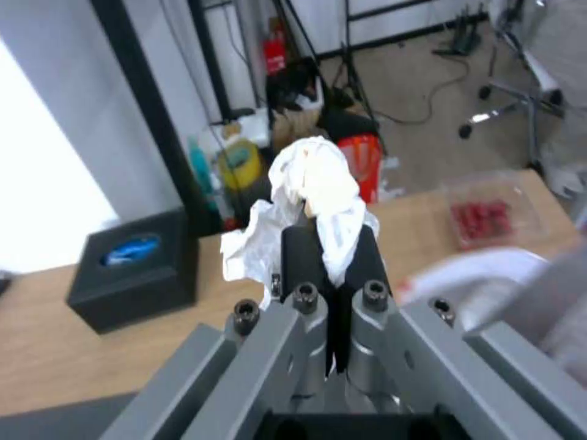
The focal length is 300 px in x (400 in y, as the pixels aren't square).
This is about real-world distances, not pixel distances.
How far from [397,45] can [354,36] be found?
407mm

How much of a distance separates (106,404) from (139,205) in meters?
0.357

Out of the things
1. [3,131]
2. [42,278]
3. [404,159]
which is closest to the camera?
[3,131]

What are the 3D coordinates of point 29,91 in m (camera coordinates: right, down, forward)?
(-0.438, -0.160, 0.482)

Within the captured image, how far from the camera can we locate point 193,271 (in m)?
0.600

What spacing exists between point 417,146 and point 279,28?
52.79 inches

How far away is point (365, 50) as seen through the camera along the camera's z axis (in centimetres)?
276.0

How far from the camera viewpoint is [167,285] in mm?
525

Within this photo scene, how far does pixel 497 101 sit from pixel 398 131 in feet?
2.454

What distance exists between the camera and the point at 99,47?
646 mm

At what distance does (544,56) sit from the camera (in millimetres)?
1378

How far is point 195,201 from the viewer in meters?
0.780

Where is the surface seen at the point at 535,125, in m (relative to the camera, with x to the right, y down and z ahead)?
(1.483, -0.443, 1.802)

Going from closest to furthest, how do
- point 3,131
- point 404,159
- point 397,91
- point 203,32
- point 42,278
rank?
1. point 3,131
2. point 42,278
3. point 203,32
4. point 404,159
5. point 397,91

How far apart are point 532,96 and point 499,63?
24.09 inches

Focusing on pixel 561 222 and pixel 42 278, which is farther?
pixel 42 278

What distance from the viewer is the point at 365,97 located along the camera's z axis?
2.317 metres

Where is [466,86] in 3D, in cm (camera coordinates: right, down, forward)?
(132.0, -77.8, 225.4)

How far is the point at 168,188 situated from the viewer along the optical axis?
868 millimetres

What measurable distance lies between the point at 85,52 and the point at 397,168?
1.697m

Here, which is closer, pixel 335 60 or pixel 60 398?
pixel 60 398

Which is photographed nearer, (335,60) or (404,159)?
(404,159)

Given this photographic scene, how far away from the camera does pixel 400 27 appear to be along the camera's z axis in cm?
266.7
